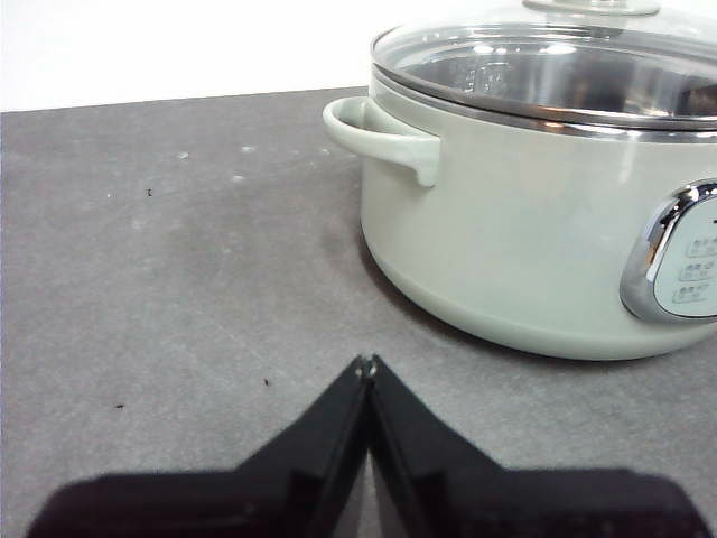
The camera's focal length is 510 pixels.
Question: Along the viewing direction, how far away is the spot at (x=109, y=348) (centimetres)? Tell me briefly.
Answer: The camera sees the spot at (x=109, y=348) at a depth of 28.7 centimeters.

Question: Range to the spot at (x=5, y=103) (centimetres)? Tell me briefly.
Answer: The estimated depth of the spot at (x=5, y=103) from the camera is 62.0 centimeters.

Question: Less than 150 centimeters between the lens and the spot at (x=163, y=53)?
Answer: Yes.

